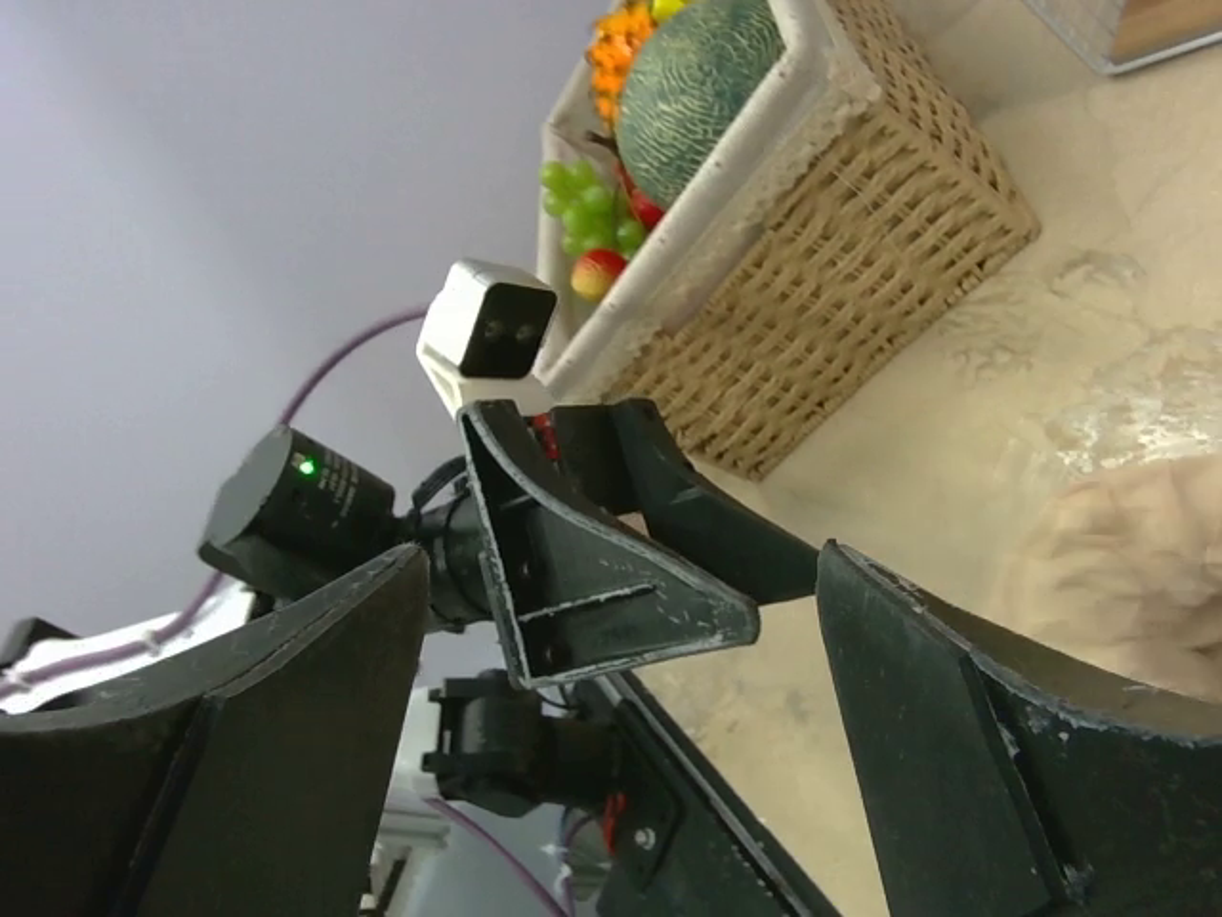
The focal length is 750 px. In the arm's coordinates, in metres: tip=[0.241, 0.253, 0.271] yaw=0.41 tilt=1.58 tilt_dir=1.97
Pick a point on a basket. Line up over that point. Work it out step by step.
Basket: pixel (816, 276)
Spot straight below the gripper: right of the picture
Error right in the picture ≈ -0.047 m
Error up in the picture ≈ 0.267 m
Picture right, in the arm's axes = (cos(yaw), sin(yaw)) = (cos(0.41), sin(0.41)) = (0.917, 0.399)
Picture up, in the arm's axes = (-sin(yaw), cos(yaw)) = (-0.399, 0.917)
Move = error right · picture right + error up · picture up = -0.047 · (0.917, 0.399) + 0.267 · (-0.399, 0.917) = (-0.150, 0.226) m
Target = tip + move = (0.241, 0.253) + (-0.150, 0.226) = (0.091, 0.479) m
Distance to move = √((-0.150)² + 0.226²) = 0.271 m
Lined up before the move (within 0.02 m)? 0.271 ≥ 0.02, so no
